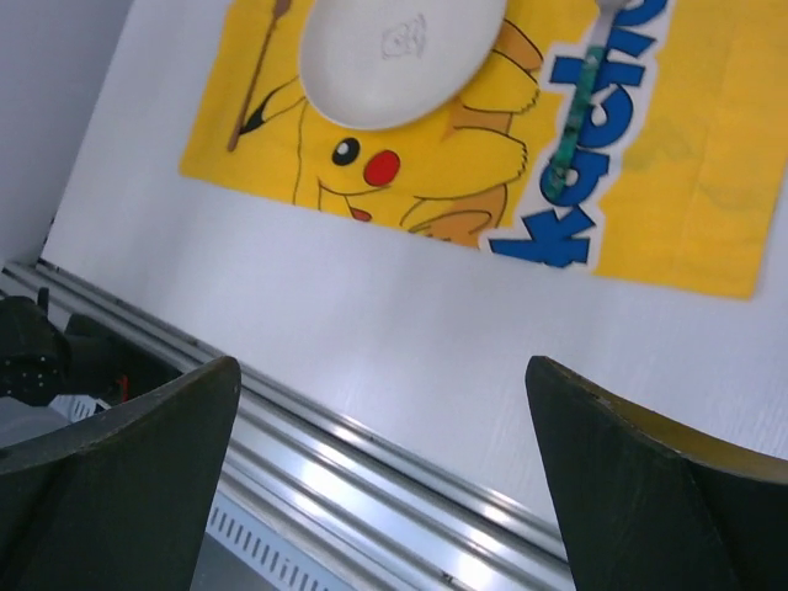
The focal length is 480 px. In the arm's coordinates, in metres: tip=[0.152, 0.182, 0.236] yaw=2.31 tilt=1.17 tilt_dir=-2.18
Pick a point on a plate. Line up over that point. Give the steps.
Plate: at (382, 62)
Where the gripper would land: (524, 395)
Offset right in the picture ≈ -0.109 m
Offset up in the picture ≈ 0.302 m
Picture right, in the arm's axes = (cos(yaw), sin(yaw)) = (cos(2.31), sin(2.31)) = (-0.674, 0.739)
Picture up, in the arm's axes = (-sin(yaw), cos(yaw)) = (-0.739, -0.674)
Move = offset right × picture right + offset up × picture up = -0.109 × (-0.674, 0.739) + 0.302 × (-0.739, -0.674) = (-0.150, -0.284) m
Goal = tip + move = (0.152, 0.182) + (-0.150, -0.284) = (0.002, -0.102) m
Distance to move = √((-0.150)² + (-0.284)²) = 0.321 m
Lined up before moving (within 0.02 m)? 0.321 ≥ 0.02, so no
